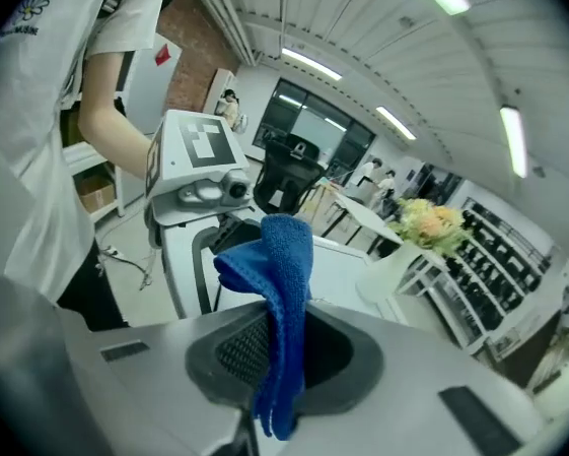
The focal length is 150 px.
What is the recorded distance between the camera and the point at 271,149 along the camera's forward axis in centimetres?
109.1

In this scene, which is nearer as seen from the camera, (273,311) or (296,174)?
(273,311)

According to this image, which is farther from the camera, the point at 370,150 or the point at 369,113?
the point at 370,150

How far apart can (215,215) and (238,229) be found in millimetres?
32

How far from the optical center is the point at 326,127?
13.178 feet

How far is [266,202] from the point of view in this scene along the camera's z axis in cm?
136.8

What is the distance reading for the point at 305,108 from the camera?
3.723m

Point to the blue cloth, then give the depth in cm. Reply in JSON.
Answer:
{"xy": [287, 264], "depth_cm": 9.6}

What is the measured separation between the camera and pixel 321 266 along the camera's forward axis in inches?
16.74

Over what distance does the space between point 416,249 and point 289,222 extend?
0.350 metres

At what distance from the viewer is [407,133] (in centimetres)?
249.0

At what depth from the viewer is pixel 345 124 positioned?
3945 millimetres

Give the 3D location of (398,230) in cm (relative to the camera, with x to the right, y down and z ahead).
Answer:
(28.8, 0.6, 33.2)

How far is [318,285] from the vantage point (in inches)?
14.14

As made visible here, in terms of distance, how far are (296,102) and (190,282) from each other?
16.697ft

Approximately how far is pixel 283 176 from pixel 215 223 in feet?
3.838

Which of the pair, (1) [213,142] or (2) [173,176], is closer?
(2) [173,176]

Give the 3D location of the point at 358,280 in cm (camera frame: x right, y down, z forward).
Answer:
(20.6, 14.9, 38.9)
